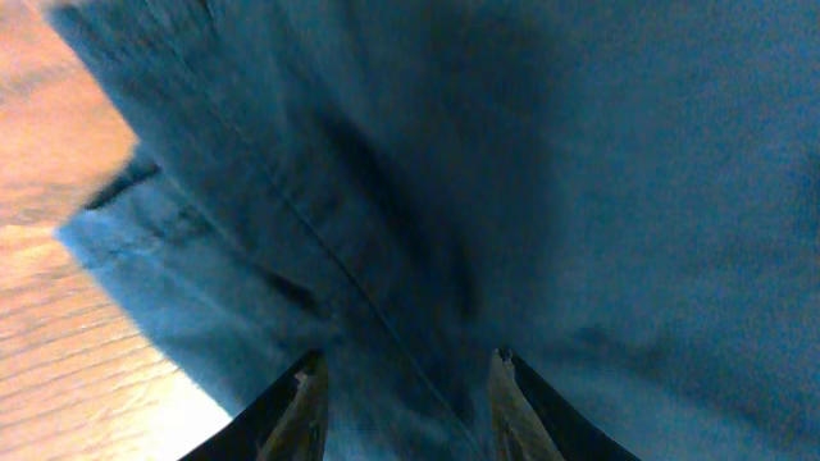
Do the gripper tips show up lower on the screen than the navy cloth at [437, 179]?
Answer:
Yes.
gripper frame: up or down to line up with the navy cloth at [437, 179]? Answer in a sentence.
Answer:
Go up.
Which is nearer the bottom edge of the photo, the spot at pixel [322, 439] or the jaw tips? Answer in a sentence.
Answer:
The spot at pixel [322, 439] is closer to the bottom edge than the jaw tips.
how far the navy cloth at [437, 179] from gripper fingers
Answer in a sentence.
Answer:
It measures 5.1 centimetres.
